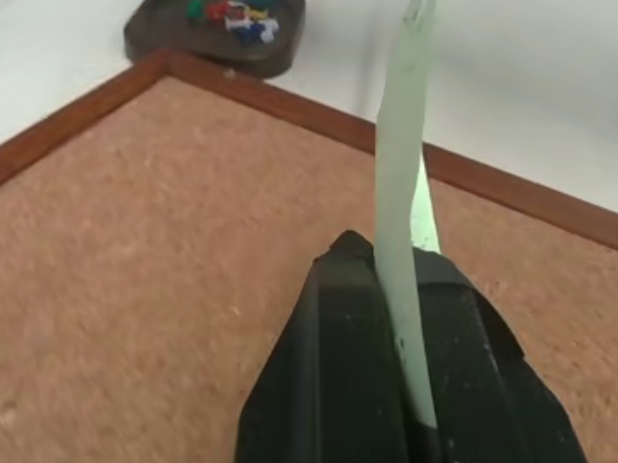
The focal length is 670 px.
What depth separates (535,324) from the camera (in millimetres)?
210

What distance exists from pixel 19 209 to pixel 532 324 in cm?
17.9

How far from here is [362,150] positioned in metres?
0.28

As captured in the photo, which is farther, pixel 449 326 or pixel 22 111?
pixel 22 111

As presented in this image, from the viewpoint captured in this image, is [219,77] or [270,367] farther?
[219,77]

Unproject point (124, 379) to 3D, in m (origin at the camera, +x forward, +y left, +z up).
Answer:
(0.188, 0.051, -0.041)

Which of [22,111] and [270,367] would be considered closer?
[270,367]

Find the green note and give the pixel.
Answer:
(408, 114)

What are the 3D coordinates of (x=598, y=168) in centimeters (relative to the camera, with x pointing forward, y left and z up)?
(28.2, -12.4, 2.7)

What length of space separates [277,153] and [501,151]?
9.7 cm

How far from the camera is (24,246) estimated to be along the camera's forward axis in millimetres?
225

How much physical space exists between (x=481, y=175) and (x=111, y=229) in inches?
5.67

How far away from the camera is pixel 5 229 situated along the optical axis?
231 millimetres

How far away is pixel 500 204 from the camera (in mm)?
256

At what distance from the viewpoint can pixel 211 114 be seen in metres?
0.29

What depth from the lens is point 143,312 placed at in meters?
0.20

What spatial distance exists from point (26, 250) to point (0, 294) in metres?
0.02

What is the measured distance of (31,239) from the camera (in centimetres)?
22.8

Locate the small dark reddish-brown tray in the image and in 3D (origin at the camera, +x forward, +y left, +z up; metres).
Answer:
(153, 31), at (0.349, 0.082, 0.105)
